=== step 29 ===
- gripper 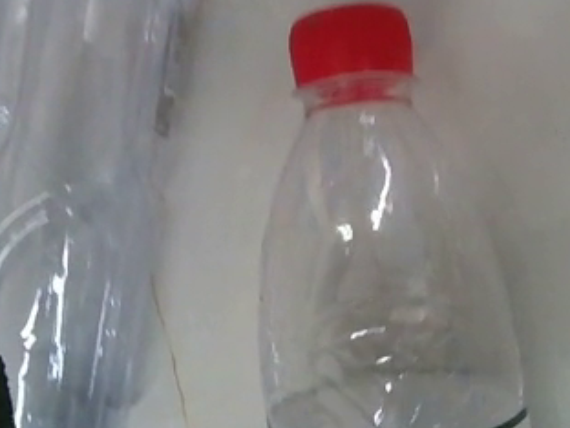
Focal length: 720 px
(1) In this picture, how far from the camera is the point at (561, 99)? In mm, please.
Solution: Maybe 188mm.
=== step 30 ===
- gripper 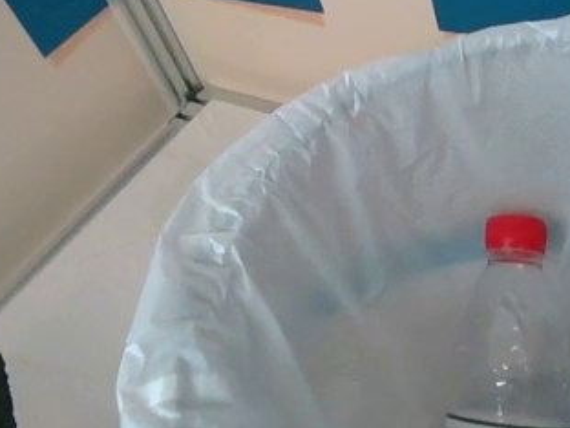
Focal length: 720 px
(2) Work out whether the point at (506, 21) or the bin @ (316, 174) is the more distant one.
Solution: I'd go with the point at (506, 21).
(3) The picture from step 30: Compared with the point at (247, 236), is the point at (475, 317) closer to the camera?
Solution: Nope
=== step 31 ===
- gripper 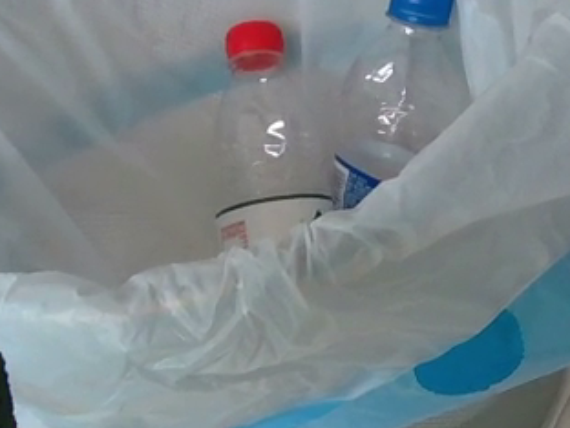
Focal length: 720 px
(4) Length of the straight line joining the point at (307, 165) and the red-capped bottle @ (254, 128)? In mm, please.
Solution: Approximately 35mm.
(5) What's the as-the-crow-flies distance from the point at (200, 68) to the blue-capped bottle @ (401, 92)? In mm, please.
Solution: Somewhere around 122mm.
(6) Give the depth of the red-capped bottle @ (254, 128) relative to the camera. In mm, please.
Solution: About 380mm from the camera.
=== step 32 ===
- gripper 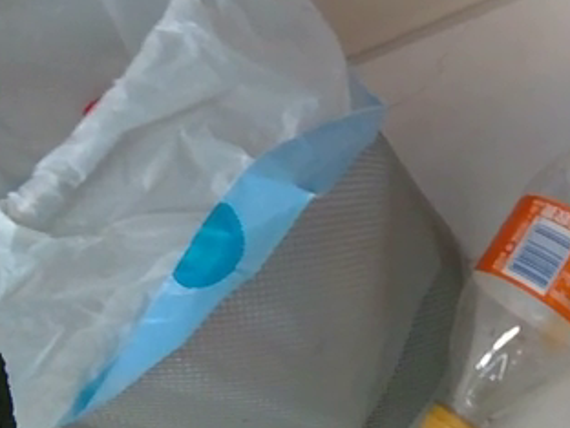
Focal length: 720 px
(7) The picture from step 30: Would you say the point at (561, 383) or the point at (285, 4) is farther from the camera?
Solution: The point at (285, 4) sits farther back.
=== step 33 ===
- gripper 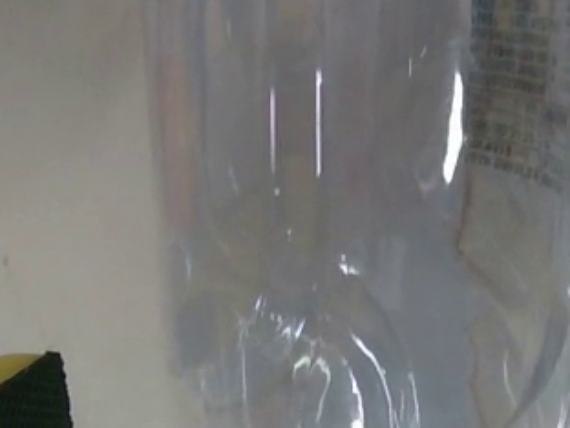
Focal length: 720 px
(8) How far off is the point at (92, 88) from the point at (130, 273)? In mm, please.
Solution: Straight line: 36mm.
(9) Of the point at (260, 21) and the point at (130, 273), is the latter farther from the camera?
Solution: Yep
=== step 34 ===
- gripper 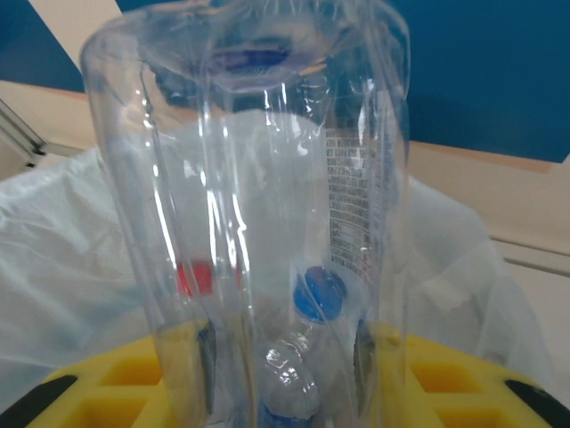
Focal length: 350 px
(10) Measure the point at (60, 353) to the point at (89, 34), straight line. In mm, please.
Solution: They're about 336mm apart.
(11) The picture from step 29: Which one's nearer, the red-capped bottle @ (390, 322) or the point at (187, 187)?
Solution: Going with the red-capped bottle @ (390, 322).
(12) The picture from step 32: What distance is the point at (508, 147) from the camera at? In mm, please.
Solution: Looks like 479mm.
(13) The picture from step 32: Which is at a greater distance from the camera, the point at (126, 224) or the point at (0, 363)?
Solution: Probably the point at (126, 224).
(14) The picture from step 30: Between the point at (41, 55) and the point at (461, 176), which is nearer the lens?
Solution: Going with the point at (461, 176).
